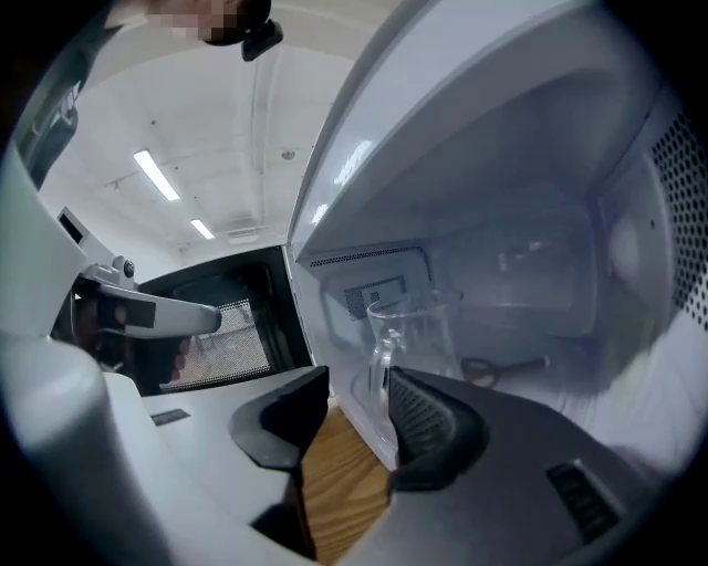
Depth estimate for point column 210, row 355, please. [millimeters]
199 millimeters
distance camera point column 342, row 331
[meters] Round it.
0.24 meters
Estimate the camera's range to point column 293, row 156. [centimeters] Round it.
209 centimeters
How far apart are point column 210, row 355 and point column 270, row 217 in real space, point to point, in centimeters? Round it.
581 centimeters
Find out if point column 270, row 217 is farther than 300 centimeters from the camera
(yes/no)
yes
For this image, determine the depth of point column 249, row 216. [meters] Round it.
4.44 meters
